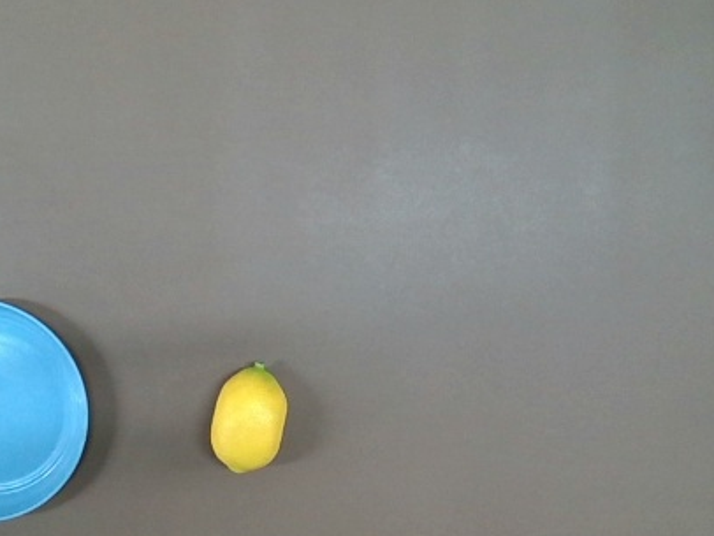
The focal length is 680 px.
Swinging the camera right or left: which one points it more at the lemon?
left

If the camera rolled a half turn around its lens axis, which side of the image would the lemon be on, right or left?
right

